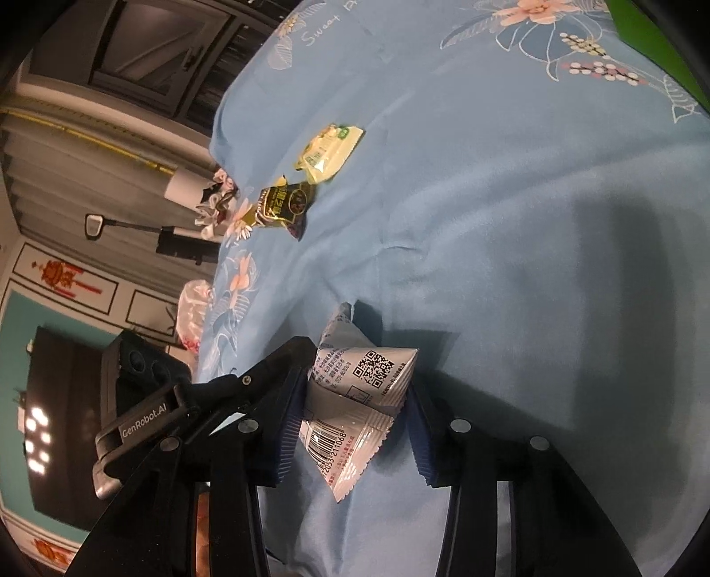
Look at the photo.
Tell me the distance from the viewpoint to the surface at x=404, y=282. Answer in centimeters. 14.5 cm
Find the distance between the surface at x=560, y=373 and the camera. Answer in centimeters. 7.3 cm
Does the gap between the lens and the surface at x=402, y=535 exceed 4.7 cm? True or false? true
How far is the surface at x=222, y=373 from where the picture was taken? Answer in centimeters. 31.3 cm
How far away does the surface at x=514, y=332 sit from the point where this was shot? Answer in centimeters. 9.2 cm
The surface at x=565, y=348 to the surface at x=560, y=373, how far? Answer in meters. 0.009 m
